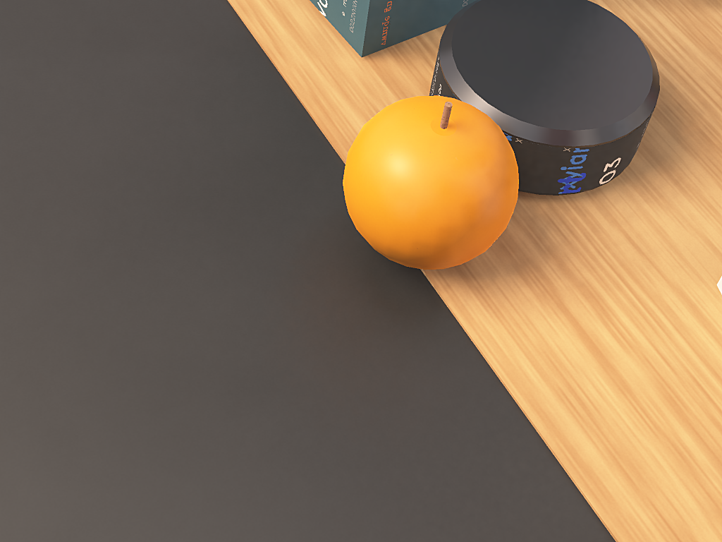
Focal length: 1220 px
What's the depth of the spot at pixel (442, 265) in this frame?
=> 0.417 meters
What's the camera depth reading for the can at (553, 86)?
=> 0.451 meters
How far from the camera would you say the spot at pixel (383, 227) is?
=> 0.405 meters
